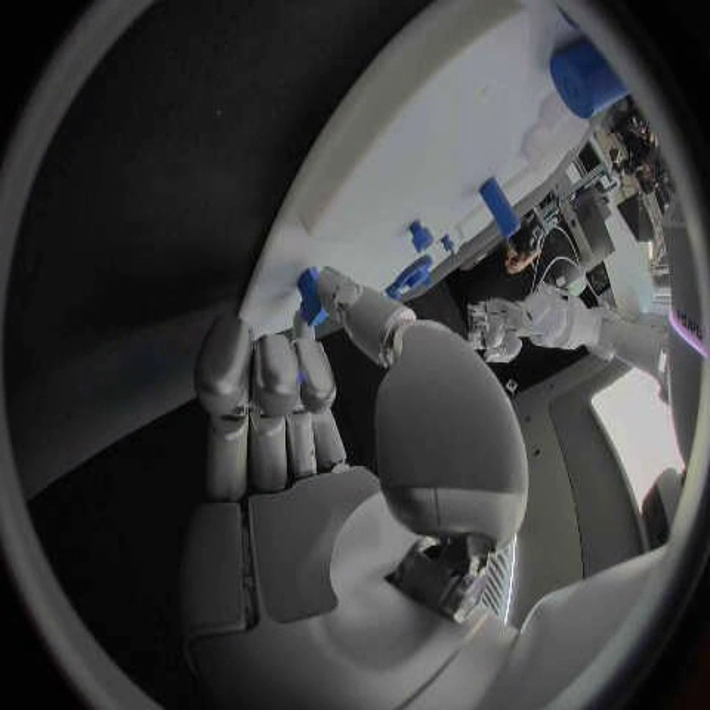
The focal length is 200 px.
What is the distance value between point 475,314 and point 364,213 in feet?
1.14

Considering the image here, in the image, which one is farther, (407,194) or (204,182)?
(407,194)

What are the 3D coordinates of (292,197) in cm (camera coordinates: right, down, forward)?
(-2.2, -4.9, 6.7)

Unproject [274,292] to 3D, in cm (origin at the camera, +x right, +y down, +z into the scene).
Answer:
(-4.7, -3.1, 11.9)

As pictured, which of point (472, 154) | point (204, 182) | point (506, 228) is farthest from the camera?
point (506, 228)

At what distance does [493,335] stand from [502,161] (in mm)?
295

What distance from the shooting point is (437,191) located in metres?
0.09

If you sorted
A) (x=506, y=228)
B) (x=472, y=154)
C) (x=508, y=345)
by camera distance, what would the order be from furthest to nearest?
(x=508, y=345), (x=506, y=228), (x=472, y=154)

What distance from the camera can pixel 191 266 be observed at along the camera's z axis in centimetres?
6.9

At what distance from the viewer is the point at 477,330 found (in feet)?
1.10

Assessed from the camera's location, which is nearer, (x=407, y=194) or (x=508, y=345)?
(x=407, y=194)

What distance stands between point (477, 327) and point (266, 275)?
372 mm

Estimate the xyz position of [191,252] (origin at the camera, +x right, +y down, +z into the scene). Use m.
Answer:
(-0.064, -0.033, 0.063)

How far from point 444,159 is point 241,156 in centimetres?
8.1

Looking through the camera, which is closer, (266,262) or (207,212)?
(207,212)

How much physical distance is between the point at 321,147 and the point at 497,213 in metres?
0.13

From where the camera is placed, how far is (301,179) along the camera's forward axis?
2.46 inches

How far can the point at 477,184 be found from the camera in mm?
104

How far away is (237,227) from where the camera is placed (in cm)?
7.0

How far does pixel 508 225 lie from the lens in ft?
0.35

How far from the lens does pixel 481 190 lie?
11.1 cm

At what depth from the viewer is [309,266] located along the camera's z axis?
0.392 ft

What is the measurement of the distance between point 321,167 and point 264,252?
0.04m
